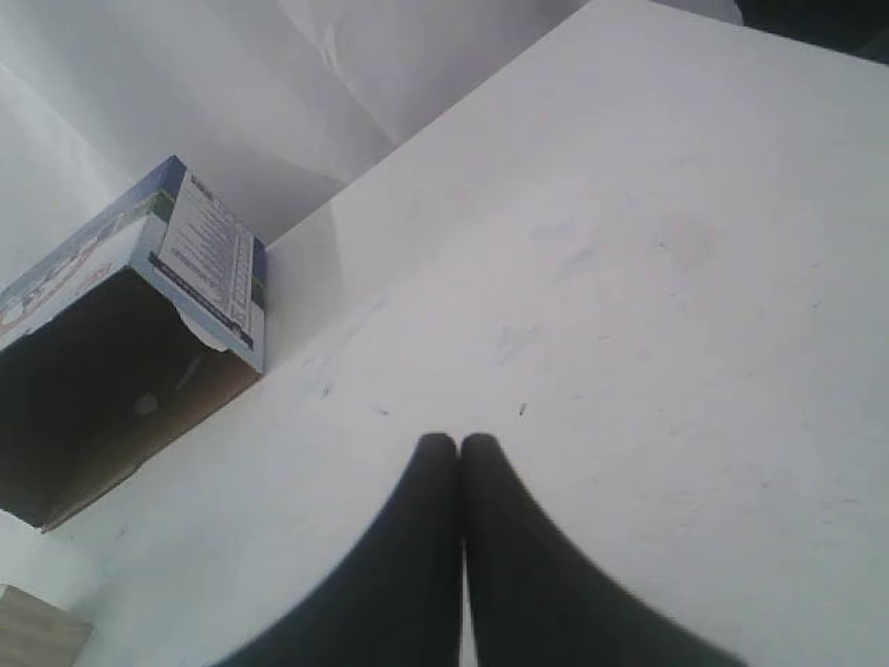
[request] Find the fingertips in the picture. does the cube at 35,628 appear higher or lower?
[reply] lower
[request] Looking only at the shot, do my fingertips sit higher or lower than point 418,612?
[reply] higher
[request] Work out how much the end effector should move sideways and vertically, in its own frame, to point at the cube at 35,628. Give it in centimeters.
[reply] 23.6 left, 24.7 down
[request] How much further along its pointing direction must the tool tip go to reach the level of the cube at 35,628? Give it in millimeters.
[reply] 214
